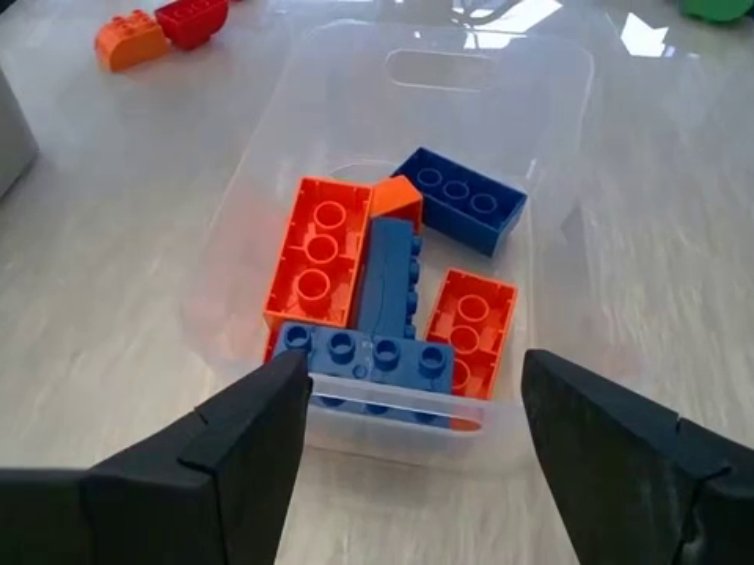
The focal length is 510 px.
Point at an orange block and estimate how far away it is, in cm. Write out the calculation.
Location: (132, 41)
Opposite edges: (97, 51), (160, 28)
Size in the image = sqrt((160 - 97)**2 + (51 - 28)**2) = 67 px
Actual size ~ 5.0 cm
Distance from the camera = focal length * actual size / size in the image = 510 * 5.0 / 67 = 38.1 cm
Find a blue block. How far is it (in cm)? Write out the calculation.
Location: (473, 206)
Opposite edges: (439, 229), (468, 170)
Size in the image = sqrt((468 - 439)**2 + (229 - 170)**2) = 66 px
Actual size ~ 3.3 cm
Distance from the camera = focal length * actual size / size in the image = 510 * 3.3 / 66 = 25.5 cm
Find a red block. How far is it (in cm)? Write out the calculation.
Location: (195, 22)
Opposite edges: (161, 25), (222, 25)
Size in the image = 222 - 161 = 61 px
Actual size ~ 4.5 cm
Distance from the camera = focal length * actual size / size in the image = 510 * 4.5 / 61 = 37.6 cm
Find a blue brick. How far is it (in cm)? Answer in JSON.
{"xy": [387, 300], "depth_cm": 20.4}
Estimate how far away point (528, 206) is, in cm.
28.8
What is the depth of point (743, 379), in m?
0.23
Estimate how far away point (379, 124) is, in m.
0.29
